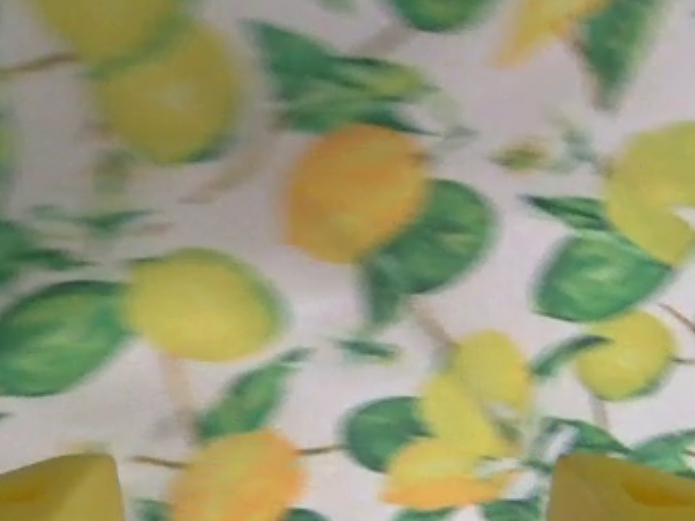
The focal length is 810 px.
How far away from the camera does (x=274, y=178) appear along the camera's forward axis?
0.352 ft

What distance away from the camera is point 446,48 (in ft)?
0.350

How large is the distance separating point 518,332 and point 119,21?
0.080 metres

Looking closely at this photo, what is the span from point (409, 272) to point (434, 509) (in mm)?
52

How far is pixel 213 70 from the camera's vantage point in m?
0.099

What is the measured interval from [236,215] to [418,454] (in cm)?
5.8

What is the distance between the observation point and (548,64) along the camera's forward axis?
11.2 centimetres

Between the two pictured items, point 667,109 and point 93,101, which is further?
point 667,109

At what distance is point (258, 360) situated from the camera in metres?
0.123

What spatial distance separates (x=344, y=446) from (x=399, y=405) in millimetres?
12

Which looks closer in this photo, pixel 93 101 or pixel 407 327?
pixel 93 101

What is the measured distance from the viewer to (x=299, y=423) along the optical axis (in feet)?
0.430

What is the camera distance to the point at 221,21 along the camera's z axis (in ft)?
0.316

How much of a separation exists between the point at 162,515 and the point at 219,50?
74 millimetres

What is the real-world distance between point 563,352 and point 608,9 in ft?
0.193

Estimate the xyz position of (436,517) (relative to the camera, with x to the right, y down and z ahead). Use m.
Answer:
(0.016, 0.047, 0.151)

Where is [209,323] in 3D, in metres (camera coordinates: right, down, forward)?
(-0.020, 0.009, 0.116)

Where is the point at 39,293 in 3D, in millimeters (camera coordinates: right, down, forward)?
(-42, 4, 108)

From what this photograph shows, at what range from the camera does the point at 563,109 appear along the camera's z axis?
0.116m

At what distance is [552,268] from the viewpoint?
5.13 inches

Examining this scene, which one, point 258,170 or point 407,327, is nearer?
point 258,170
